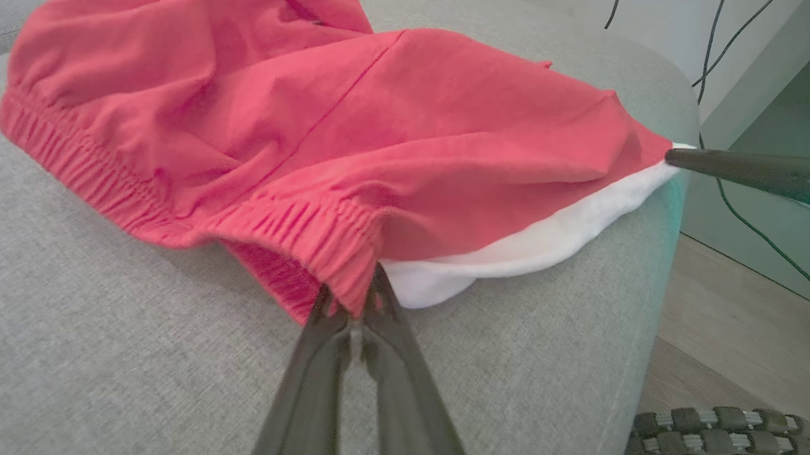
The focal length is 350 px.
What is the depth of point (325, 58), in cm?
15.1
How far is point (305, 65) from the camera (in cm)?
14.8
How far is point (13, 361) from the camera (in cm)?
10.7
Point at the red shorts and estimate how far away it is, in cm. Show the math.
Pixel: (326, 132)
Endpoints: (30, 14), (565, 256)
Apparent size = sqrt((565 - 30)**2 + (256 - 14)**2) = 587 px
True size ~ 23.8 cm
Distance from the camera = focal length * true size / apparent size = 350 * 23.8 / 587 = 14.2 cm
